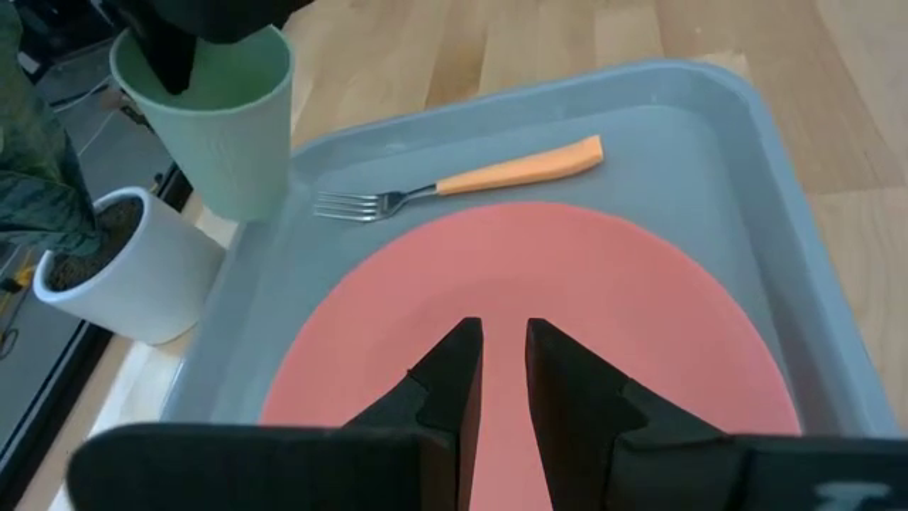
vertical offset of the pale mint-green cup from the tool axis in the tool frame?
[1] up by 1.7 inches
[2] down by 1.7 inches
[1]
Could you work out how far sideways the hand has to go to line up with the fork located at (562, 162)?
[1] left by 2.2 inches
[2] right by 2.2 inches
[2]
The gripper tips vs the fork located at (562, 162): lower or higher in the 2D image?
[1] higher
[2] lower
[2]
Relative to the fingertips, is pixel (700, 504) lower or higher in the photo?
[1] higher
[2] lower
[2]
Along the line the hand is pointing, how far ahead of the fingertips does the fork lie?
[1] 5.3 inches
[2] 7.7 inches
[2]
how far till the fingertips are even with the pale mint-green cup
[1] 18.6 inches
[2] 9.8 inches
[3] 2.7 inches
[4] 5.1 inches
[4]
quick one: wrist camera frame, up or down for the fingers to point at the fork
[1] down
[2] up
[2]
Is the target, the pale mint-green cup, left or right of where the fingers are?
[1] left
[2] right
[1]
